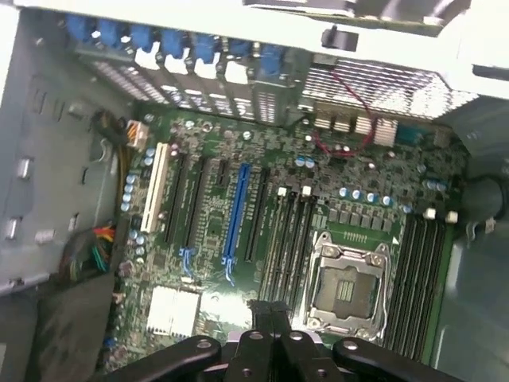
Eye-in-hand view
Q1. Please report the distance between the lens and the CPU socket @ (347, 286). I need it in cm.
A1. Estimated at 29.7 cm.

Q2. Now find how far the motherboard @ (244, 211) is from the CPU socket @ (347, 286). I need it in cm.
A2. Somewhere around 12.1 cm.

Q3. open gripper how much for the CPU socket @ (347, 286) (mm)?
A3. 75 mm

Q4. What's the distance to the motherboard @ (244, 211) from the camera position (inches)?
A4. Approximately 12.1 in.

